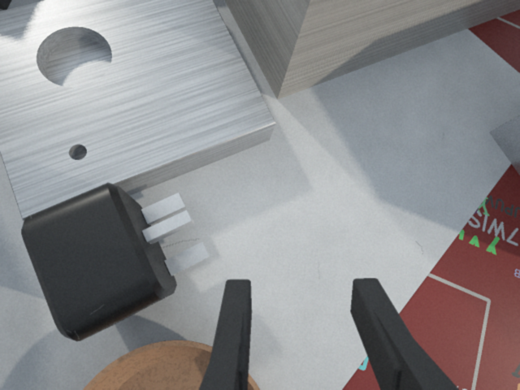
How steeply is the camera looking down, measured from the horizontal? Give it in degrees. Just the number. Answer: 74
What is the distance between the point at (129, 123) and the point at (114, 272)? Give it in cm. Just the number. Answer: 6
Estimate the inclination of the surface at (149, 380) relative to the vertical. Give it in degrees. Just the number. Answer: 90
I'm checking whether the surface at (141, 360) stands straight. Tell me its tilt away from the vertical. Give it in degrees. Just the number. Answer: 39
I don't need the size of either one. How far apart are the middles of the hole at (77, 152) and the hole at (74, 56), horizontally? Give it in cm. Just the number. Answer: 4
